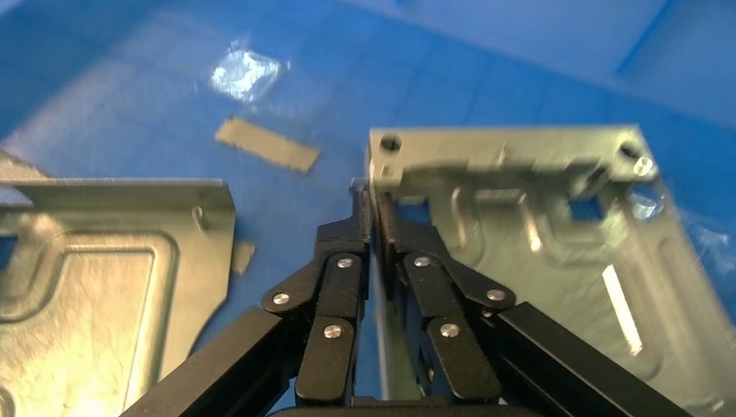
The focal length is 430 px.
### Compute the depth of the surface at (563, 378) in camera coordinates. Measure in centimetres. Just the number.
8.2

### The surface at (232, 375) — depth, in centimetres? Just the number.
7.9

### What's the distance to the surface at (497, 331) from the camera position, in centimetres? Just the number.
9.6

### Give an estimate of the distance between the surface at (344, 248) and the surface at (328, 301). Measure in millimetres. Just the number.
29

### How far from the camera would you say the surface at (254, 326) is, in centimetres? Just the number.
8.9

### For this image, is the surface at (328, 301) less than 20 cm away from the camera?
yep

